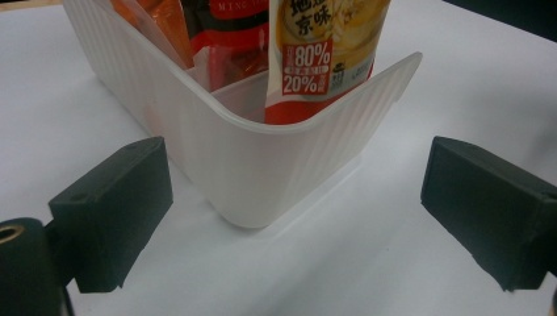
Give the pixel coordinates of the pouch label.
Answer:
[329, 45]

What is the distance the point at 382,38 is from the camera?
39.3 cm

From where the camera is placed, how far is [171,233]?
0.163 meters

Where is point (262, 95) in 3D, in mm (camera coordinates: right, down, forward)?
(-10, -40, 180)

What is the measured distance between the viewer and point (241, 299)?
144mm

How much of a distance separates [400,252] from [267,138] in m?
0.127

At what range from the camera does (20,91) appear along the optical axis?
22.5 centimetres

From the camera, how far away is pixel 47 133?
19.9 centimetres

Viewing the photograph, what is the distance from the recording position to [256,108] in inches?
7.30

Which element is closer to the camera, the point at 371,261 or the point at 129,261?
the point at 129,261

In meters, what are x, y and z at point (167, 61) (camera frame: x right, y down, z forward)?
(-0.045, -0.039, 0.114)

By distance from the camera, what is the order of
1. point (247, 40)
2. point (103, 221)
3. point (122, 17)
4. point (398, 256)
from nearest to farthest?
1. point (103, 221)
2. point (122, 17)
3. point (247, 40)
4. point (398, 256)

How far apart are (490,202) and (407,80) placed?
12.5 cm

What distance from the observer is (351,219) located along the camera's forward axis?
187mm

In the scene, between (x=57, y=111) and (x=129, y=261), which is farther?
(x=57, y=111)

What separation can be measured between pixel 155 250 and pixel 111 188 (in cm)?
10.1

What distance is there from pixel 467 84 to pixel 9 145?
0.438 meters

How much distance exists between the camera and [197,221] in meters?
0.170
